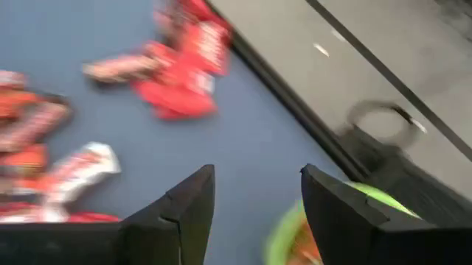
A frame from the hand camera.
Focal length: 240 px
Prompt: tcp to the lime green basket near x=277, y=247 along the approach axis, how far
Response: Around 5.2 cm forward.

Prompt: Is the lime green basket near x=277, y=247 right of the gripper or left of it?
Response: Confirmed: right.

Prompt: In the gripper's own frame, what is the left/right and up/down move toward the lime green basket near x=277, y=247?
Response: Shift 2.2 cm right and 9.8 cm down.

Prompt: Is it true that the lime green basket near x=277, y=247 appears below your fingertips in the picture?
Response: Yes.

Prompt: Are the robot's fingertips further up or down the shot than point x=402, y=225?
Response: The robot's fingertips are further up in the shot.

